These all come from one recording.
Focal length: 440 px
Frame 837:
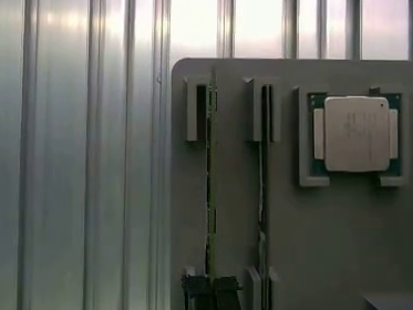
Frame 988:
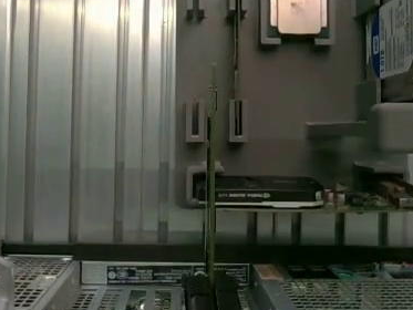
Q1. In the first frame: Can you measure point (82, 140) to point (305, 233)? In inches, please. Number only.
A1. 5.7

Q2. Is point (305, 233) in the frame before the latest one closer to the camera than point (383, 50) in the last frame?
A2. Yes.

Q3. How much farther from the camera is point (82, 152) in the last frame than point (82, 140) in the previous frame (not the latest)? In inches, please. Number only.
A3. 4.8

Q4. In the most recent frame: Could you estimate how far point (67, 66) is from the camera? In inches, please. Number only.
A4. 15.0

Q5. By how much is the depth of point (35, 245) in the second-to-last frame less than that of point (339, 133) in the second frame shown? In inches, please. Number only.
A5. 2.2

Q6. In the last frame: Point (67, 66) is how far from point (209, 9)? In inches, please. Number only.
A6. 5.4

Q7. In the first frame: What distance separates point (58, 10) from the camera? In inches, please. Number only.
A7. 10.2

